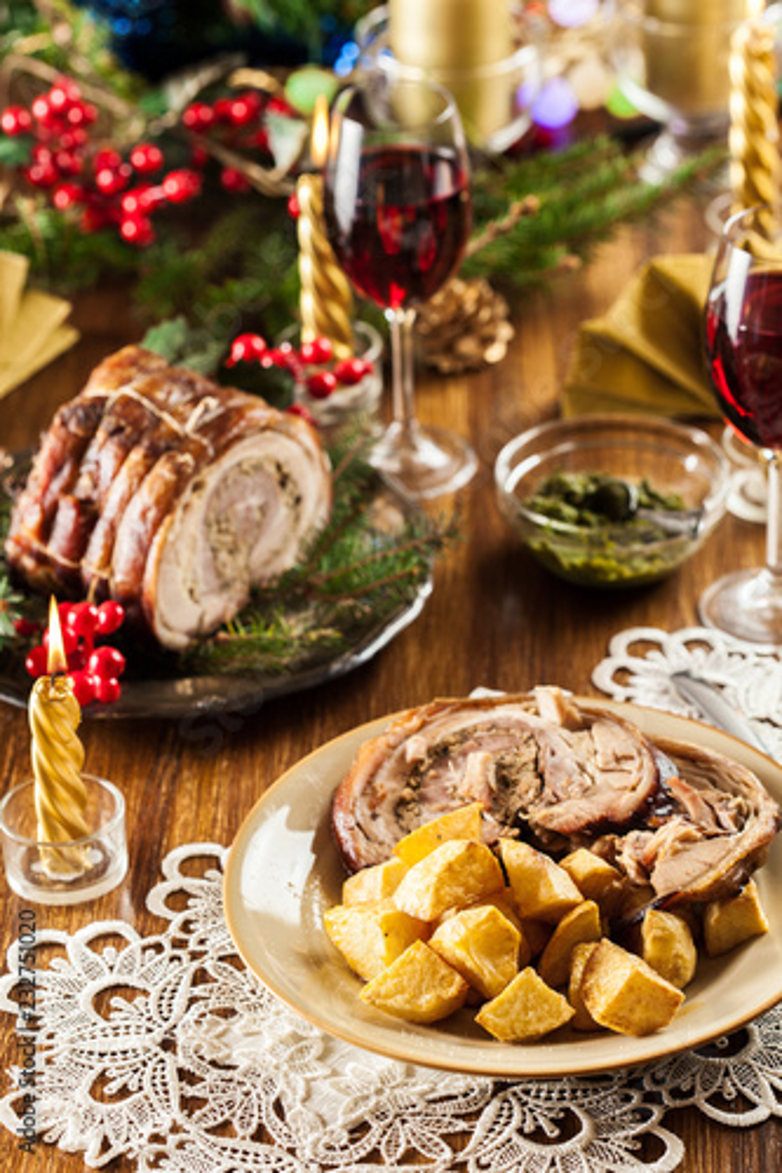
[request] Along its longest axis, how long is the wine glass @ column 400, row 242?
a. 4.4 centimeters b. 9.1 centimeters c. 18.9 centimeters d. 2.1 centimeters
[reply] c
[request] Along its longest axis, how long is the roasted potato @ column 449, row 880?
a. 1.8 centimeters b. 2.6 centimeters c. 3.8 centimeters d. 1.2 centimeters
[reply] c
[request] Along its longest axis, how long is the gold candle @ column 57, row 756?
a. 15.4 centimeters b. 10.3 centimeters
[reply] b
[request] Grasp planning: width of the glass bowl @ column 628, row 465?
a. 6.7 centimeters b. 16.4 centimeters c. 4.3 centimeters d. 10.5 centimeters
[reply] d
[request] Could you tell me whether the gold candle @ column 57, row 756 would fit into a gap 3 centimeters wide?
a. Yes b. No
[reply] a
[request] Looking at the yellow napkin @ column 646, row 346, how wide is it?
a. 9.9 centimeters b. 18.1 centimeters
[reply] a
